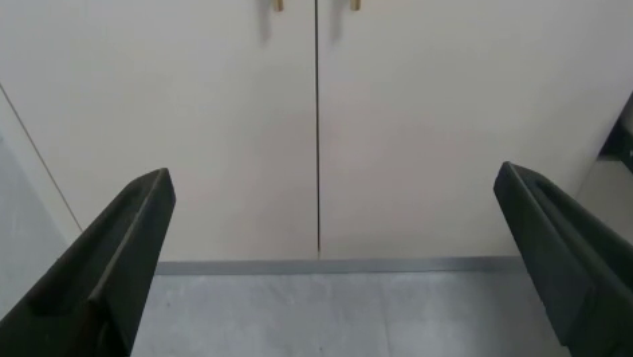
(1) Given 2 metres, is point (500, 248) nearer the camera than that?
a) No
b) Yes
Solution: b) Yes
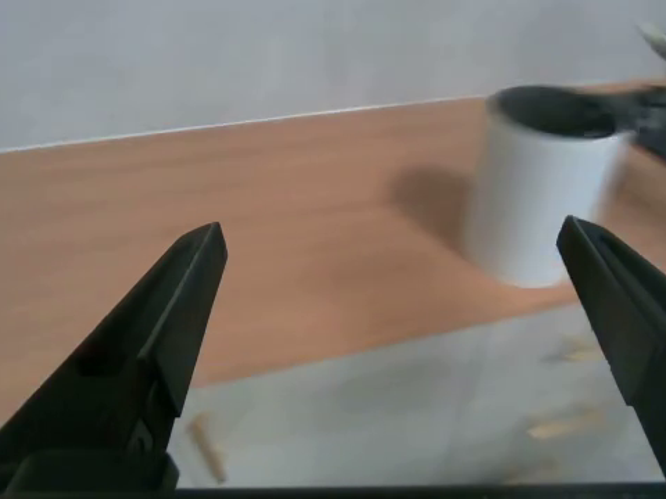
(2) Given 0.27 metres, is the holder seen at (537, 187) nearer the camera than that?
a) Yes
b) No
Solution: b) No
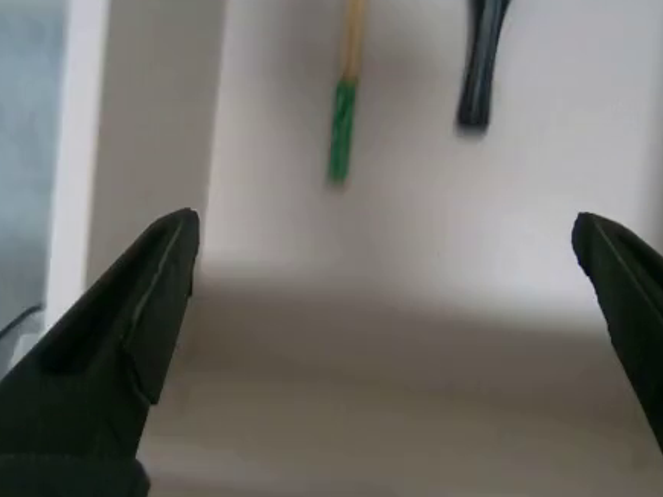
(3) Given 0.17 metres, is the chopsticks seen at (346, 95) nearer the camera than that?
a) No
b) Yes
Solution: a) No
